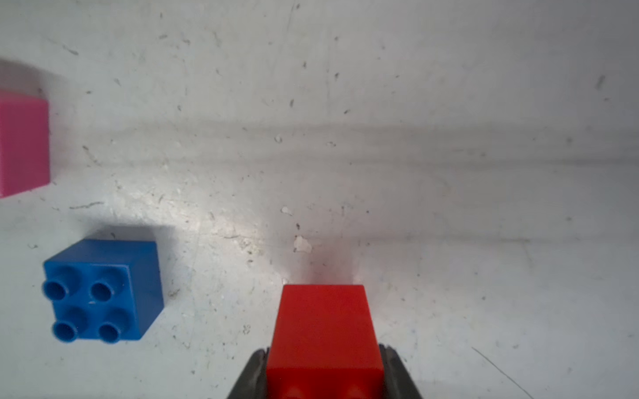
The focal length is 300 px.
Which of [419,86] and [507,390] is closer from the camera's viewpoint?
[419,86]

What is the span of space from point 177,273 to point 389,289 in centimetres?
9.2

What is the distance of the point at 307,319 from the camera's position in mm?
93

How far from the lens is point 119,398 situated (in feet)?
0.476

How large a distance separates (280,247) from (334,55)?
7.3 centimetres

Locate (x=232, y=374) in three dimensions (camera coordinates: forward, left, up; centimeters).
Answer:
(14.2, 4.1, -7.7)

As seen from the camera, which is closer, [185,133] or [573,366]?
[185,133]

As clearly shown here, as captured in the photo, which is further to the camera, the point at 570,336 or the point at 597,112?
the point at 570,336

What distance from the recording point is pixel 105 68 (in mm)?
109

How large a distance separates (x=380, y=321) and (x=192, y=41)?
0.130 metres

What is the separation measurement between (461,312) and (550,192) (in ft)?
0.199

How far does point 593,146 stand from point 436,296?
84 mm

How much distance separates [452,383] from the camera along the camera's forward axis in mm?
143

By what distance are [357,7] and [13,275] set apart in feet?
0.566

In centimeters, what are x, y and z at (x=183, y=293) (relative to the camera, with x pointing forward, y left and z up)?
(13.2, 5.9, -3.8)

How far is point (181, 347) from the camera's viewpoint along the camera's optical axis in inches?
5.44

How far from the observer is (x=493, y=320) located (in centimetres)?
13.4

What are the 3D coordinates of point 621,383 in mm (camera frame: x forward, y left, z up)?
(143, -149, -84)

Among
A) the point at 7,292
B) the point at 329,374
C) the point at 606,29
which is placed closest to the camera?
the point at 329,374

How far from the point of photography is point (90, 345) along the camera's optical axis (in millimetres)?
138

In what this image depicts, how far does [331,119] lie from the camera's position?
0.113 m

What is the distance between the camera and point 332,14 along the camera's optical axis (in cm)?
10.4

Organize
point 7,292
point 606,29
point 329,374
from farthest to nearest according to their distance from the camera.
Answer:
point 7,292, point 606,29, point 329,374
